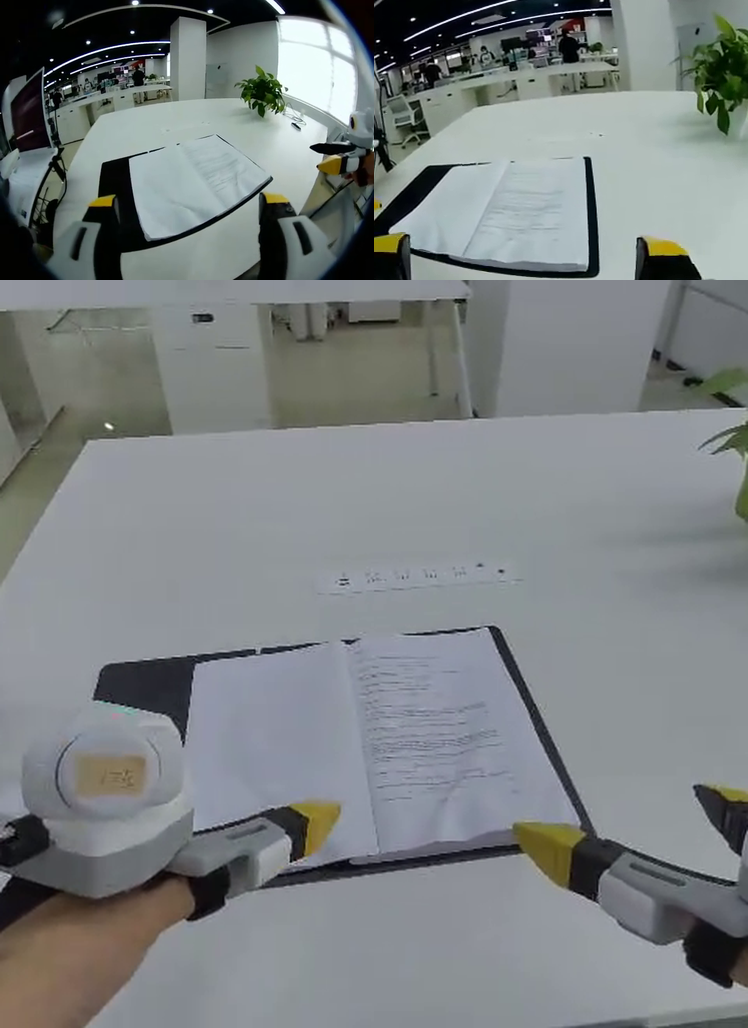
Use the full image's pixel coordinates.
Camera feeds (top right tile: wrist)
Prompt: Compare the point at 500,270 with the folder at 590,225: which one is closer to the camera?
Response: the point at 500,270

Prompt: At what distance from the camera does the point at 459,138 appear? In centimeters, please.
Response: 76.0cm

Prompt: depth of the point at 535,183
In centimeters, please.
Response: 42.4cm

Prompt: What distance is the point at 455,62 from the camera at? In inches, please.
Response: 212.5in

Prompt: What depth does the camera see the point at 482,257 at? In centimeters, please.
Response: 25.6cm

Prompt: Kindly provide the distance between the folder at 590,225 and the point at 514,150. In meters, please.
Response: 0.355m

